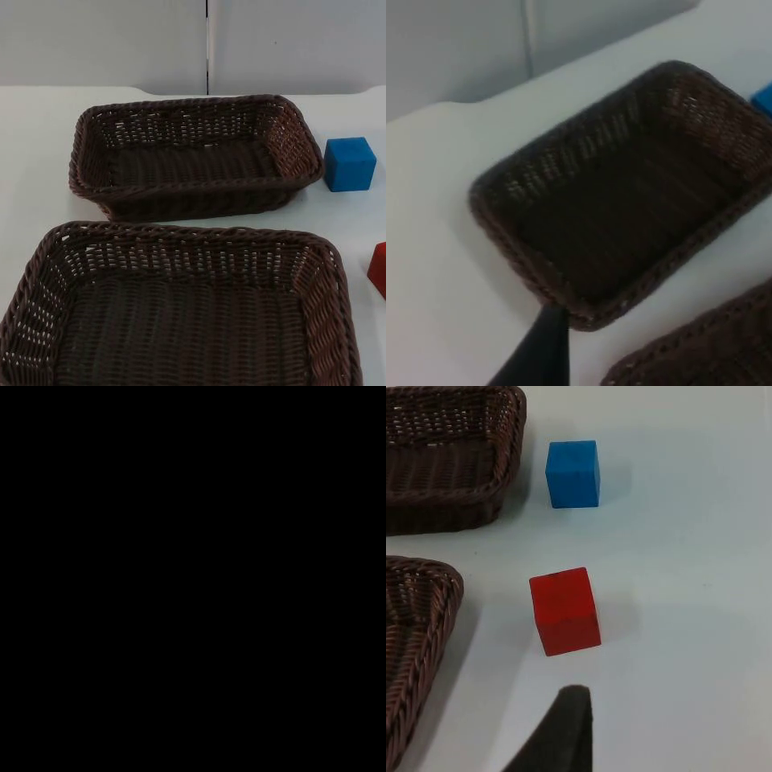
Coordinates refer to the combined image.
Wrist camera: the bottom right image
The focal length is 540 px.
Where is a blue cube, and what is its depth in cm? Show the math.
Position in the image: (573, 474)
Edge pixels: (571, 442), (573, 507)
Span in the image = sqrt((573 - 571)**2 + (507 - 442)**2) = 65 px
Physical span ~ 6.7 cm
Distance from the camera = focal length * physical span / span in the image = 540 * 6.7 / 65 = 55.7 cm
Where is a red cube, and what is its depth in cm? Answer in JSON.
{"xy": [565, 610], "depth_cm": 42.5}
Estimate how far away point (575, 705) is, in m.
0.10
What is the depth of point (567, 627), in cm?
42.8
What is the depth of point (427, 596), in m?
0.45
